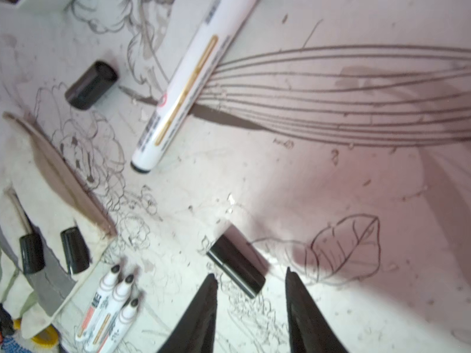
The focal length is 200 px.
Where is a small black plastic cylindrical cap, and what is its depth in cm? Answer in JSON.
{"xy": [99, 77], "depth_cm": 11.3}
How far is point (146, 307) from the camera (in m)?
0.164
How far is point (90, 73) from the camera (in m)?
0.114
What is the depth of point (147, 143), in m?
0.106
